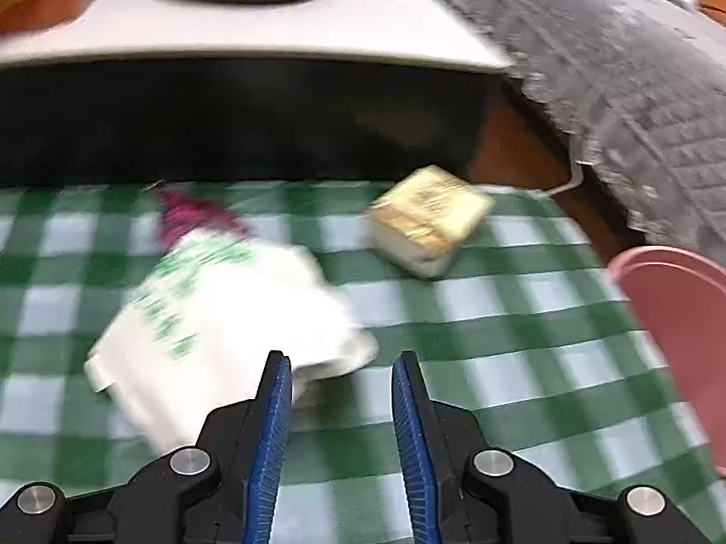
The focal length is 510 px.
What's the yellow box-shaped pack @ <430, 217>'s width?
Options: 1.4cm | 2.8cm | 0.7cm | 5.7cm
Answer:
5.7cm
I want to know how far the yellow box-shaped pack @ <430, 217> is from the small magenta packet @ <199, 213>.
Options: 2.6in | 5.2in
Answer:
5.2in
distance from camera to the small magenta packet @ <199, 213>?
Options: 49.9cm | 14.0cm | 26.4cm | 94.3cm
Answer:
26.4cm
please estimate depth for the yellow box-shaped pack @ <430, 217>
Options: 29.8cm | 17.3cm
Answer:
29.8cm
